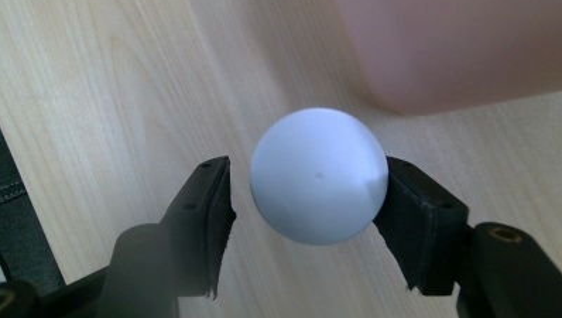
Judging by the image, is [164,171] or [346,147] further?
[164,171]

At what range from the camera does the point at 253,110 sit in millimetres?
147

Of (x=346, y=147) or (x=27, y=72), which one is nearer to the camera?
(x=346, y=147)

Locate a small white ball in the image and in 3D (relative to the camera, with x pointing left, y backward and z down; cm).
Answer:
(319,175), at (-1.1, -8.5, 0.5)

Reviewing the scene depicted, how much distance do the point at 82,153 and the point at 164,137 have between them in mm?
42

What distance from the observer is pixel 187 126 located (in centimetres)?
14.8

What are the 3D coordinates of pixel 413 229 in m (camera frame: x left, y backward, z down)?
(-0.032, -0.075, 0.017)

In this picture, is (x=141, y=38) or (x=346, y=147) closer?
(x=346, y=147)

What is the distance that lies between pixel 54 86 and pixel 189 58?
2.75 inches

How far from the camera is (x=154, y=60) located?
0.148 m

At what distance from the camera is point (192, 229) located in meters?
0.068

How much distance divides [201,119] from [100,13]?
72mm

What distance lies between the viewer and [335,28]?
5.66 inches

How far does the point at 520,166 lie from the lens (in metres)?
0.146

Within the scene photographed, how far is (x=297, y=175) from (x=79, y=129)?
0.124 meters

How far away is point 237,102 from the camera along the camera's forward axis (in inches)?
5.80

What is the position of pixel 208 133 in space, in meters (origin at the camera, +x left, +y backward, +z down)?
(0.035, -0.148, -0.012)

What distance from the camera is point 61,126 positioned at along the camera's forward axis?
0.149 m
